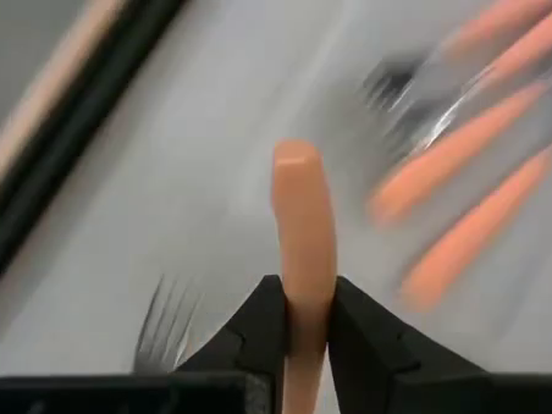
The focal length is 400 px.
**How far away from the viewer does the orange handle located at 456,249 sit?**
20.5 cm

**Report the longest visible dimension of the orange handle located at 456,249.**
11.0 cm

